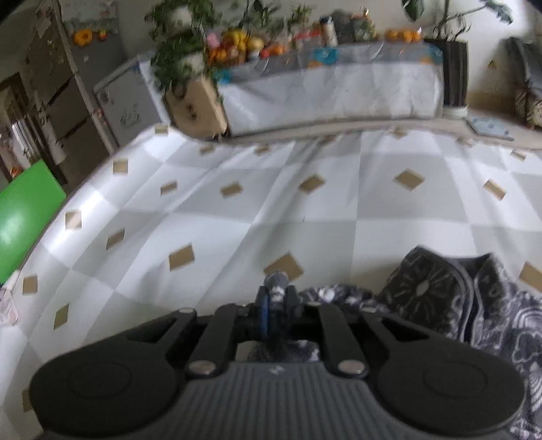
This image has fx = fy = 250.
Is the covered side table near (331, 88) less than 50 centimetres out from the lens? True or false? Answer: false
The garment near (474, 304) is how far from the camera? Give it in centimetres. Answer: 16.1 centimetres, roughly.
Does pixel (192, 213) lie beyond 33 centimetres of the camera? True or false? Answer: true
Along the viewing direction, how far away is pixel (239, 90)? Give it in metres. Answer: About 1.225 metres from the camera.
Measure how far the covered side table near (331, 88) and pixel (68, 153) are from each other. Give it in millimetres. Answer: They're about 2110 millimetres apart.
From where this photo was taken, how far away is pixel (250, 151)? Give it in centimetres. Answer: Looks like 63.6 centimetres.
